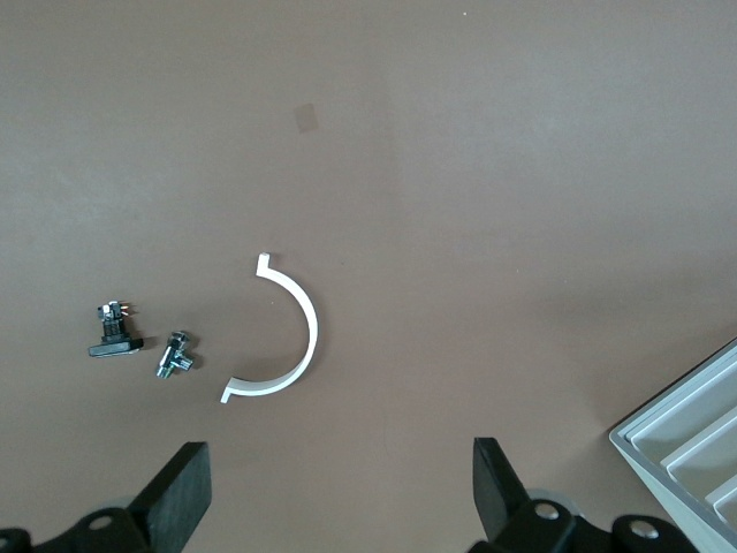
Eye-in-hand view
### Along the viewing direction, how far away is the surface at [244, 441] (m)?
Its depth is about 0.581 m.

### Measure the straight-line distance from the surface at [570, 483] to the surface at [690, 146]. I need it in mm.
Roughly 459 mm in a straight line.

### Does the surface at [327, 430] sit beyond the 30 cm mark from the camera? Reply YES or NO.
YES

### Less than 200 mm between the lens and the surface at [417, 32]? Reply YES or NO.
NO

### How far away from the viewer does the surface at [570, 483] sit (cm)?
The surface at [570, 483] sits about 60.6 cm away.

